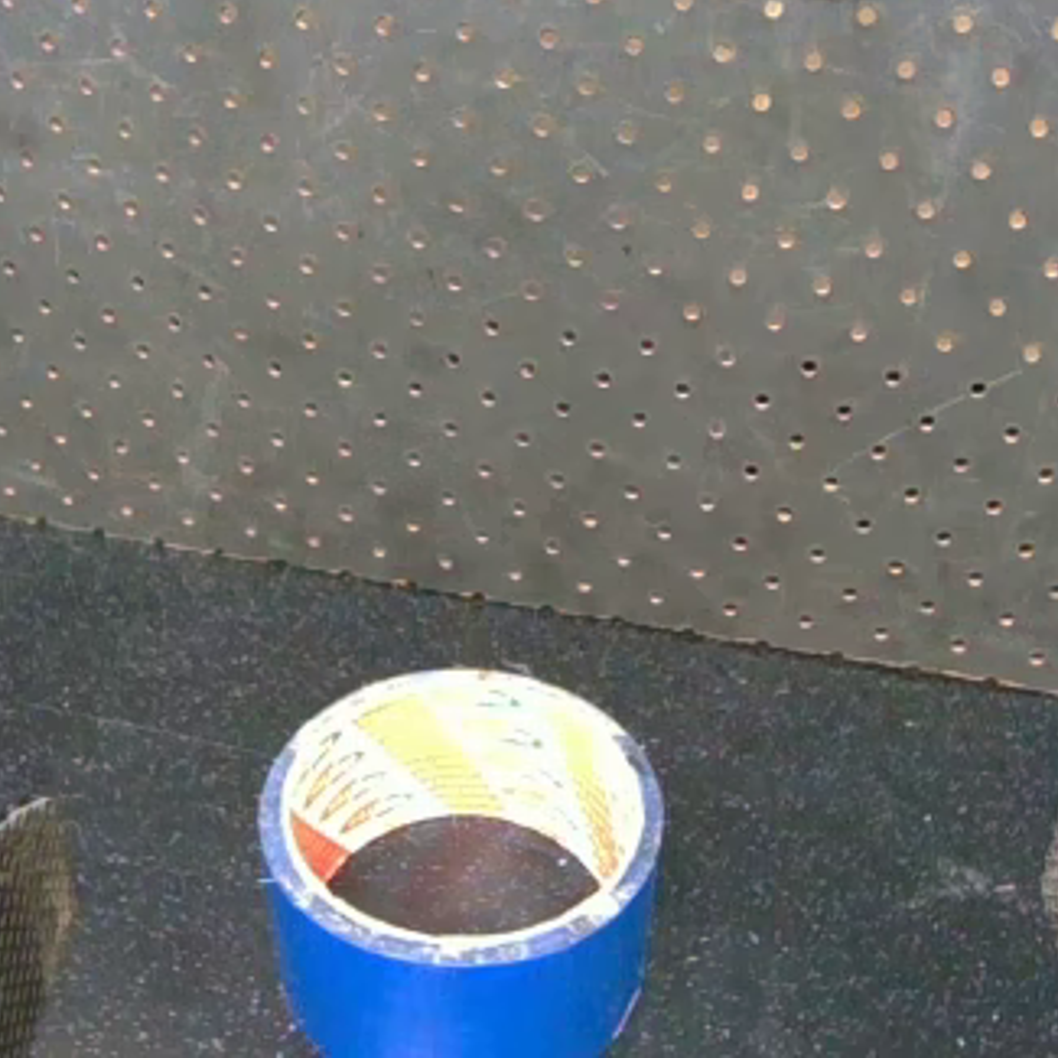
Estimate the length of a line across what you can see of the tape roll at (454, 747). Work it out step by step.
Real size ~ 8.4 cm
Opposite edges: (268, 862), (655, 862)
Size in the image = 655 - 268 = 387 px
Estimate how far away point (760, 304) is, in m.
0.33
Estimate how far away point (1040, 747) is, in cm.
33.9
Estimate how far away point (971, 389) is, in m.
0.33
